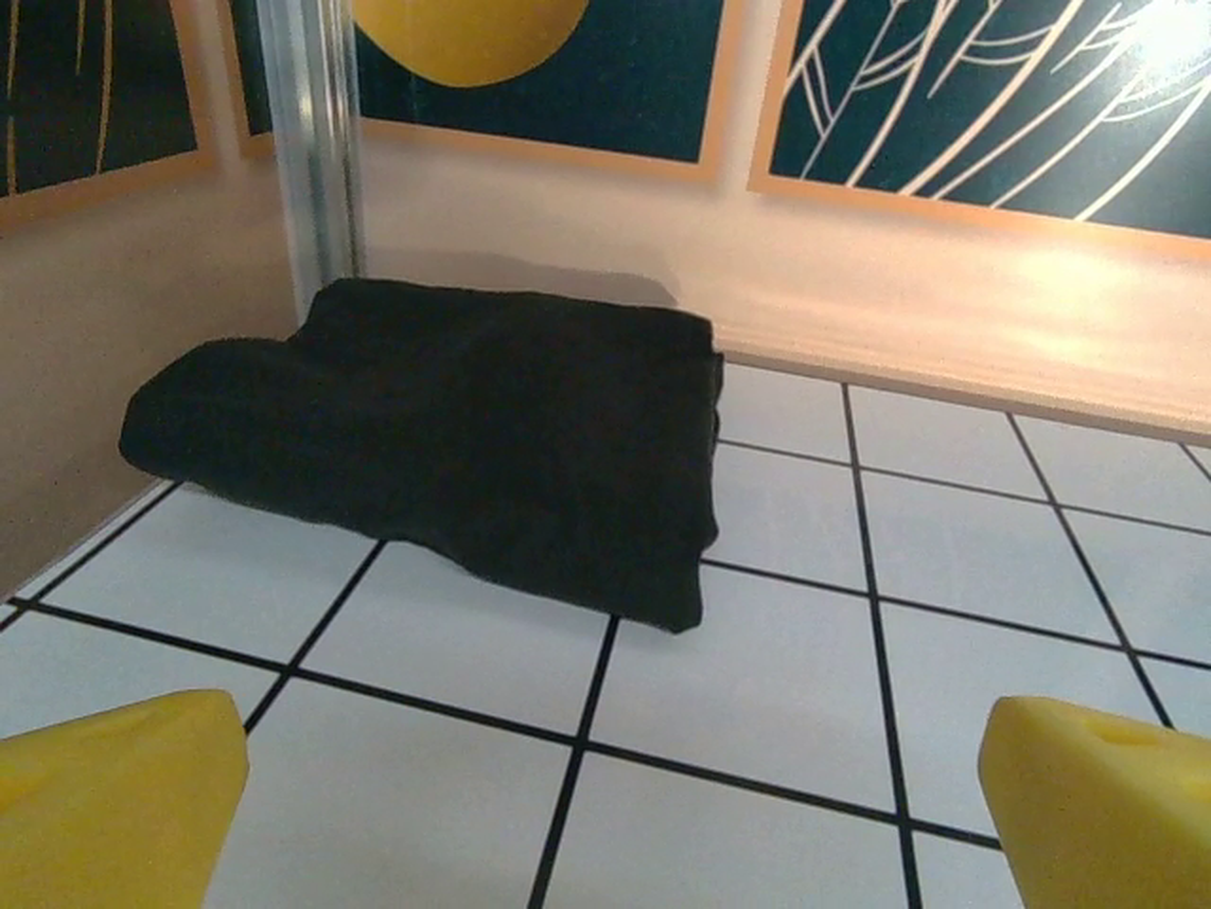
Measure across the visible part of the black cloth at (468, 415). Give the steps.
Physical size ≈ 21.4 cm
Endpoints: (204, 344), (710, 480)
Size in pixels = sqrt((710 - 204)^2 + (480 - 344)^2) = 524 px
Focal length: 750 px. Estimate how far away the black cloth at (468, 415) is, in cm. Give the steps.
Distance from the camera = focal length * physical size / size in pixels = 750 * 21.4 / 524 = 30.6 cm
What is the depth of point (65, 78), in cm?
30.9
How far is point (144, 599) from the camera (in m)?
0.266
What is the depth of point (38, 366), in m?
0.311
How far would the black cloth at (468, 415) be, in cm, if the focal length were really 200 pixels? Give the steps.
Distance from the camera = focal length * physical size / size in pixels = 200 * 21.4 / 524 = 8.2 cm
